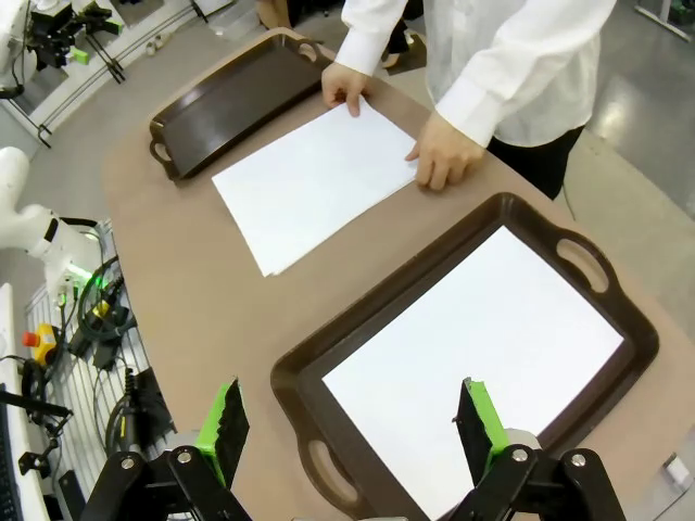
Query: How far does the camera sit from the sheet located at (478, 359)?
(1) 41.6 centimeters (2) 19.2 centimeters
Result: 1
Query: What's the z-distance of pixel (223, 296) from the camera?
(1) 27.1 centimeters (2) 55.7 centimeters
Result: 2
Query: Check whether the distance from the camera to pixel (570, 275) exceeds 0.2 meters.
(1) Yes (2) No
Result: 1
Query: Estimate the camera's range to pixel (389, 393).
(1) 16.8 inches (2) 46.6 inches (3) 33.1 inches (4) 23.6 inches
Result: 1
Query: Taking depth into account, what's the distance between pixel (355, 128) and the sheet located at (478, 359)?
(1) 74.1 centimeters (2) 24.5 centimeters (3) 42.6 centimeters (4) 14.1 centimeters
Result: 3
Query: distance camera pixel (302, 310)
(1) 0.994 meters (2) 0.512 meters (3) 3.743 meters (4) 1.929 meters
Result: 2
